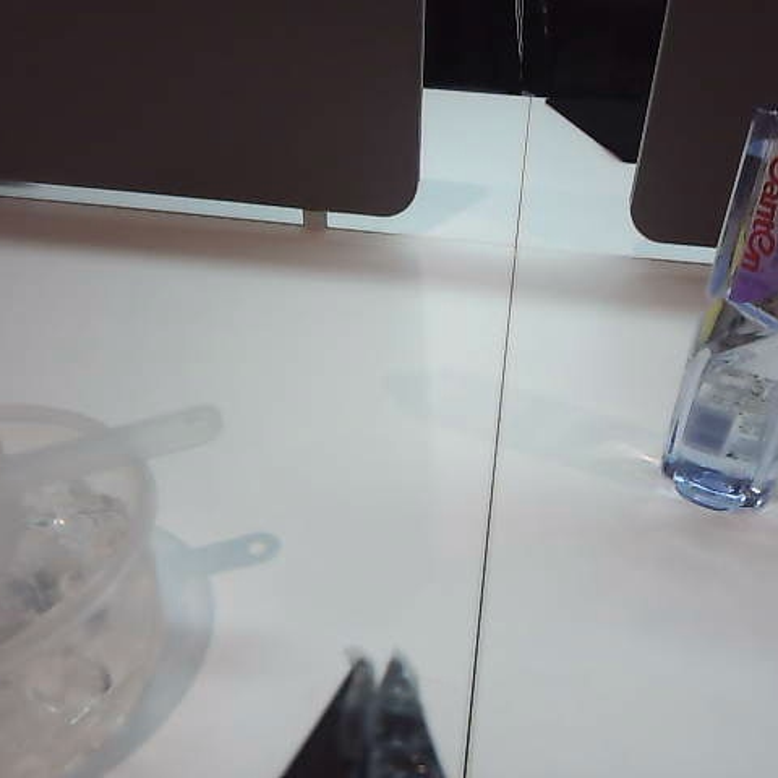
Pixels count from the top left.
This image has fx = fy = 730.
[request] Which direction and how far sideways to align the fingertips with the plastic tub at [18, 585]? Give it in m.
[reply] left 0.17
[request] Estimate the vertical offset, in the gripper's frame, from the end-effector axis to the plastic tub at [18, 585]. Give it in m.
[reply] down 0.14
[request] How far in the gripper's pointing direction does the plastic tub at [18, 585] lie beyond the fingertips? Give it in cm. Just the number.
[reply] 15
